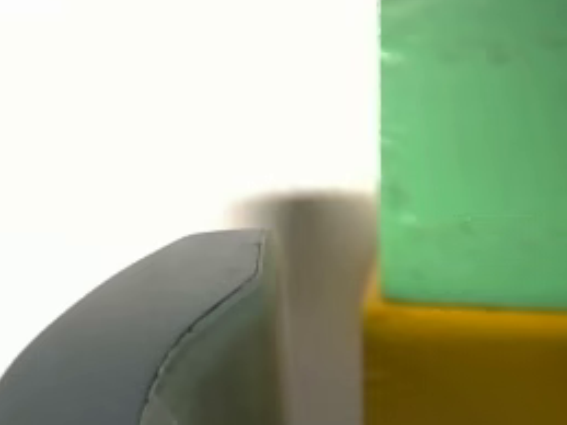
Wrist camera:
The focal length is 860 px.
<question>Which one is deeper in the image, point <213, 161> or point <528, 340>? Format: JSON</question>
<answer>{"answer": "point <213, 161>"}</answer>
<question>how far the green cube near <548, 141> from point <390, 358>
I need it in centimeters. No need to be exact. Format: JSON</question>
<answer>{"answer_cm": 4}</answer>
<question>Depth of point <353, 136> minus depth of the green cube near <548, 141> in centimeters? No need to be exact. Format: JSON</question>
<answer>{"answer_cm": 4}</answer>
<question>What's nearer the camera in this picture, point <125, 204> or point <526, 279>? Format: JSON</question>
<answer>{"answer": "point <526, 279>"}</answer>
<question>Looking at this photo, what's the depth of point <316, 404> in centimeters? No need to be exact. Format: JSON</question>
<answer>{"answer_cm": 17}</answer>
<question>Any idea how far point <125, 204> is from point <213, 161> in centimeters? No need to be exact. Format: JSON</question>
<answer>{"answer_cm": 2}</answer>
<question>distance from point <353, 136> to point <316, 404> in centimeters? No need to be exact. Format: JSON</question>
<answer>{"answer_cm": 6}</answer>
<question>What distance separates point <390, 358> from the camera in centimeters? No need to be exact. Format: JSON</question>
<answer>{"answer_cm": 12}</answer>
